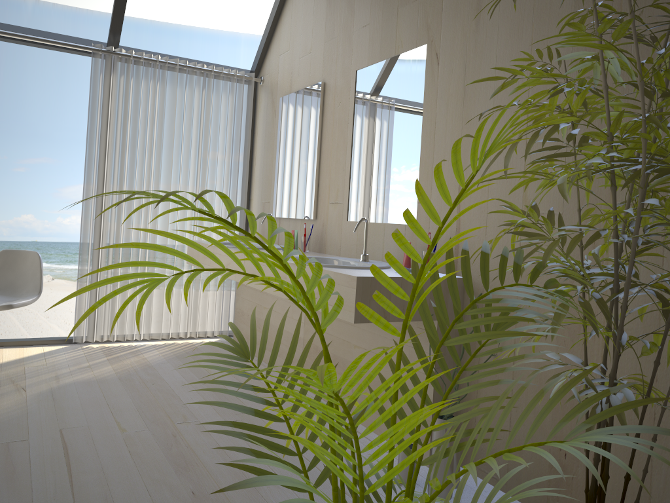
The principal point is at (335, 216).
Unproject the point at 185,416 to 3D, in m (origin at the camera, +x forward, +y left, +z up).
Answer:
(2.77, 0.71, -0.96)

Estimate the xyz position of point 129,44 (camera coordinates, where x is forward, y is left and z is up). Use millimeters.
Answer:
(13767, 4876, 4081)

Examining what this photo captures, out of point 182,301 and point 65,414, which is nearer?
point 65,414

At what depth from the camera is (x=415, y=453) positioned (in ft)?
2.62

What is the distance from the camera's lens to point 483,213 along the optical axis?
2.35 metres

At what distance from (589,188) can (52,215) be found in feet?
45.2

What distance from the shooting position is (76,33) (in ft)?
43.8

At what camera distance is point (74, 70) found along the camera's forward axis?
13.4m

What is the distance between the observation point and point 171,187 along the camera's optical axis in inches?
170

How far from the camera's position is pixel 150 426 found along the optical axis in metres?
2.62

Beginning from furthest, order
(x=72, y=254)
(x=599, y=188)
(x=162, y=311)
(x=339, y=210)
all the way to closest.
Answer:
1. (x=72, y=254)
2. (x=162, y=311)
3. (x=339, y=210)
4. (x=599, y=188)

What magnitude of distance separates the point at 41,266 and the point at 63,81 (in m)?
11.1

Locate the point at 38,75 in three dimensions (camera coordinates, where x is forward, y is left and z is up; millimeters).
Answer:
(13041, 6681, 3173)

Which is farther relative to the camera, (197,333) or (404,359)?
(197,333)

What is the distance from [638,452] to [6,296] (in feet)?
11.4

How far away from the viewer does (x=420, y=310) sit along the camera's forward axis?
3.09 ft

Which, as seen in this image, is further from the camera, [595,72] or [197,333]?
[197,333]

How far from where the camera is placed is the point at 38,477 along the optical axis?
206 centimetres

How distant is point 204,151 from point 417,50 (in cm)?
215

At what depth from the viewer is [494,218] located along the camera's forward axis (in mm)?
2295

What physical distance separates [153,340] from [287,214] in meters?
1.45

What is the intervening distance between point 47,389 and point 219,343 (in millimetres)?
2440

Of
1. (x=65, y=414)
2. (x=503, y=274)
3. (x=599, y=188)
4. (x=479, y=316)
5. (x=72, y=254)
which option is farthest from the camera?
(x=72, y=254)
